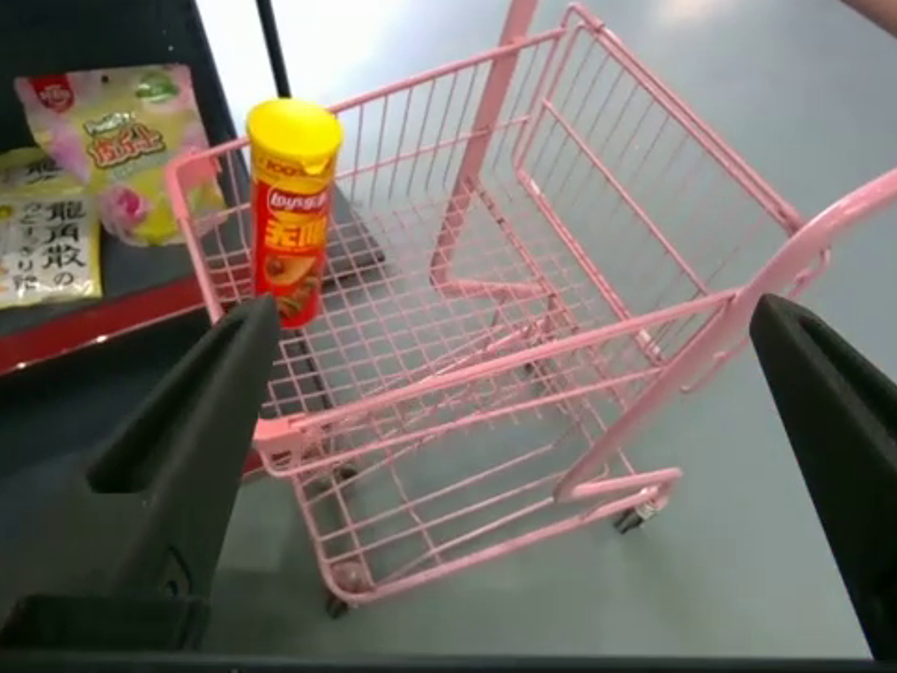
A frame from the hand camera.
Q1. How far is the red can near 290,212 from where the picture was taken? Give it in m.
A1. About 0.484 metres.

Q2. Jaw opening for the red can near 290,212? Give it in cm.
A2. I'd put it at 6.0 centimetres.

